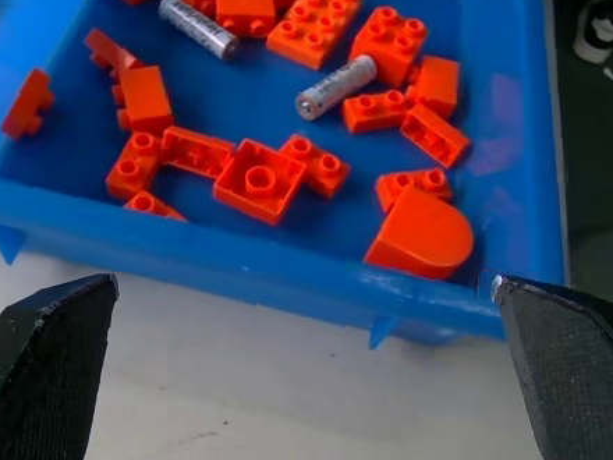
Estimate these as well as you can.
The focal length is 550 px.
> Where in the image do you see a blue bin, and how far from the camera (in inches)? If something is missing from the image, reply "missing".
(229, 272), 6 inches
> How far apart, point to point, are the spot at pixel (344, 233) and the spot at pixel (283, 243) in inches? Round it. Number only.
1
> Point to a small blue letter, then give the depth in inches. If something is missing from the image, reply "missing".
missing
